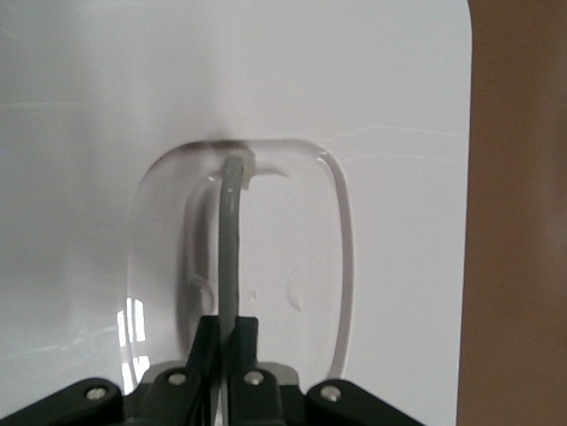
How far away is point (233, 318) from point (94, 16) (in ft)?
0.39

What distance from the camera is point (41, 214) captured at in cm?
16.6

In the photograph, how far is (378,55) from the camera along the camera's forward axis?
20.5cm

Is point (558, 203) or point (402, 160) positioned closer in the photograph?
point (402, 160)

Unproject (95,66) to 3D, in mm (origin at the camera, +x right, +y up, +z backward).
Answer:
(-69, 54, -164)

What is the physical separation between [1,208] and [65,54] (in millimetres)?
60

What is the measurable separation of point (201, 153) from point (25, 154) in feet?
0.21

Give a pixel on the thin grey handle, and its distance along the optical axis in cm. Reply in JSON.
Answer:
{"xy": [229, 244], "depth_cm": 16.7}

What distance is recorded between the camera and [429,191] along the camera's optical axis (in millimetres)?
229

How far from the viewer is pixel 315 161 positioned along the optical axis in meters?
0.21

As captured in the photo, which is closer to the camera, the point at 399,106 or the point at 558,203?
the point at 399,106

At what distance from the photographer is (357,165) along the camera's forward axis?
21.3cm

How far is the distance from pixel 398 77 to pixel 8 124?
16.1cm

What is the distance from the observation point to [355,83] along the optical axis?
20.4 cm

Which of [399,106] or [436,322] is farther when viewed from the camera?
[436,322]

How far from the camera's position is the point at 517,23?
41.3 cm

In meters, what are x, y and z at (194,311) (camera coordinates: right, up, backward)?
(-0.038, -0.041, -0.197)

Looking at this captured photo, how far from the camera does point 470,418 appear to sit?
469mm
